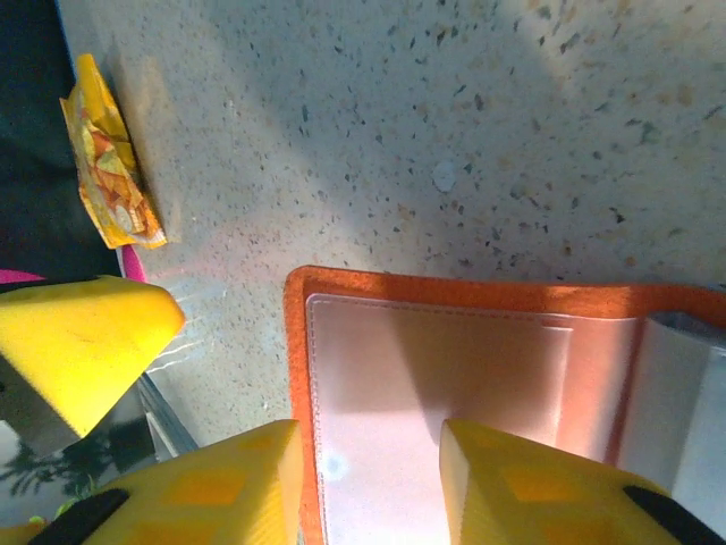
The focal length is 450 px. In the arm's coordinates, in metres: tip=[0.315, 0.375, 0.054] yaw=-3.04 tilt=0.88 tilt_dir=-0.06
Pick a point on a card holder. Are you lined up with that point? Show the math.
Card holder: pixel (454, 363)
Spot straight below the gripper: (411, 418)
Offset right in the picture ≈ 0.007 m
Offset up in the picture ≈ 0.015 m
Picture right, in the arm's axes = (cos(yaw), sin(yaw)) = (cos(-3.04), sin(-3.04)) = (-0.995, -0.101)
Picture up, in the arm's axes = (-sin(yaw), cos(yaw)) = (0.101, -0.995)
Move = offset right × picture right + offset up × picture up = 0.007 × (-0.995, -0.101) + 0.015 × (0.101, -0.995) = (-0.005, -0.016) m
Target = tip + move = (0.315, 0.375) + (-0.005, -0.016) = (0.310, 0.359) m
Length of the move = √((-0.005)² + (-0.016)²) = 0.017 m
Lined up (within 0.02 m)? 0.017 < 0.02, so yes
